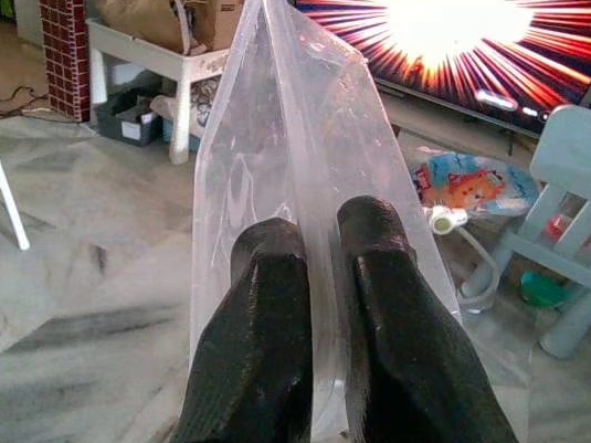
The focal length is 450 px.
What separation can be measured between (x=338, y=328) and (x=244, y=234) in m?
0.025

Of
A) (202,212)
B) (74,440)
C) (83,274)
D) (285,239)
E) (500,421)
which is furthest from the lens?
(83,274)

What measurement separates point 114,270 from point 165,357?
0.298 meters

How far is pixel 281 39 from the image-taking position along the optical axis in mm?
129

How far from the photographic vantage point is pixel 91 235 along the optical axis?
47.29 inches

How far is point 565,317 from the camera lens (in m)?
1.181

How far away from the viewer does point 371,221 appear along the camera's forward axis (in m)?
0.086

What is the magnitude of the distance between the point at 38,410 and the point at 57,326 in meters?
0.189

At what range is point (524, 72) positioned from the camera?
1560 mm

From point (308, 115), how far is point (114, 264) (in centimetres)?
114.0

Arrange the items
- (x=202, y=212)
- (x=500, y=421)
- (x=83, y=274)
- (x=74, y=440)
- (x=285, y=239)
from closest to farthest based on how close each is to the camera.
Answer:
(x=500, y=421)
(x=285, y=239)
(x=202, y=212)
(x=74, y=440)
(x=83, y=274)

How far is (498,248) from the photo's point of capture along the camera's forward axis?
1.189 m

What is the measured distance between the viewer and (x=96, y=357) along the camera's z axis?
92.3cm

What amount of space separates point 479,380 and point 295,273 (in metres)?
0.030

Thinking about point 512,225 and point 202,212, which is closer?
point 202,212

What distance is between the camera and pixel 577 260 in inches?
44.24

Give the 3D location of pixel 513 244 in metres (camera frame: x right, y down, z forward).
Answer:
(0.569, 0.061, 1.170)

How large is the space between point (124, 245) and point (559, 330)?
1.186m

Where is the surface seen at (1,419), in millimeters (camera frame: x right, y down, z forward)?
(-537, 361, 801)

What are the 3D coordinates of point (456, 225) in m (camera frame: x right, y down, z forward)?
(0.408, 0.012, 1.129)

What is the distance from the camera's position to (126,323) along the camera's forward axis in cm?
100.3

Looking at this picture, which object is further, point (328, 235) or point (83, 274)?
point (83, 274)

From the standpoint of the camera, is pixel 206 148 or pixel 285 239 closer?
pixel 285 239
